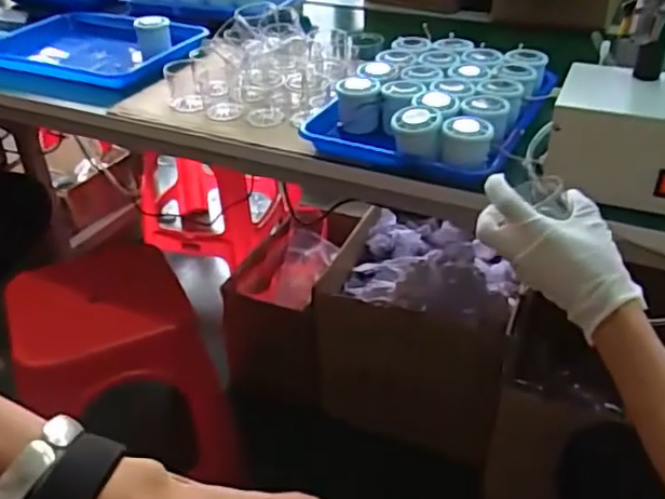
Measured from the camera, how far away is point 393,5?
134.6 centimetres

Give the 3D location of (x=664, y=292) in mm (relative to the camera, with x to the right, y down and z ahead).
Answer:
(533, 69, 1073)

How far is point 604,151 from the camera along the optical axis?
2.225ft

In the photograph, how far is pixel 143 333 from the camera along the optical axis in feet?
3.45

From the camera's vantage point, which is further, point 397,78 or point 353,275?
point 353,275

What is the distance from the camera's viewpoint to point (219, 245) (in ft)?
5.86

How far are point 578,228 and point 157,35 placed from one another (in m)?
0.83

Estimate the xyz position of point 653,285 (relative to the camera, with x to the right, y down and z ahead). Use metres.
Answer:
(0.517, 0.058, 1.076)

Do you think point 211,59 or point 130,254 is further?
point 130,254

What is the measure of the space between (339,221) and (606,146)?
36.45 inches

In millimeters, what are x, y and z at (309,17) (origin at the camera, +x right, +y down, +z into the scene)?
(-49, -487, 1407)

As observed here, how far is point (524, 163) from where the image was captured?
753 mm

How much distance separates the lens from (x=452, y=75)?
87.2 centimetres

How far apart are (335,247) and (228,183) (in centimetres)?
29.3

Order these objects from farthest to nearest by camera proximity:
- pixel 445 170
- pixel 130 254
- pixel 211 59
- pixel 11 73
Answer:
pixel 130 254
pixel 11 73
pixel 211 59
pixel 445 170

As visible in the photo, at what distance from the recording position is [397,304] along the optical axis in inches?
47.14

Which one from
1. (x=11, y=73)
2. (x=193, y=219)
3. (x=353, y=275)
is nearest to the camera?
(x=11, y=73)

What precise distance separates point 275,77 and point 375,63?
15.4cm

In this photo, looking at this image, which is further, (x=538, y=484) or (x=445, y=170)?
(x=538, y=484)

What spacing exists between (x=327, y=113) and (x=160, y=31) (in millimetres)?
433

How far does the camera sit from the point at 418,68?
0.89 meters

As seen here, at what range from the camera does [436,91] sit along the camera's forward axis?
817 millimetres

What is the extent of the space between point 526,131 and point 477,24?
0.59 m
